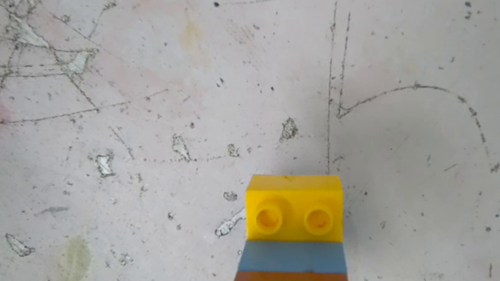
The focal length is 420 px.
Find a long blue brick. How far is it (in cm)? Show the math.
Position in the image: (265, 256)
Endpoints: (241, 255), (345, 258)
Apparent size = √((345 − 241)² + (258 − 255)²) = 104 px
True size ≈ 3.1 cm
Depth = focal length × true size / apparent size = 420 × 3.1 / 104 = 12.5 cm
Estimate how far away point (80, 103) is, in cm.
19.5
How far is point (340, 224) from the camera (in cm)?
13.5
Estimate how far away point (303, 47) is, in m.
0.183
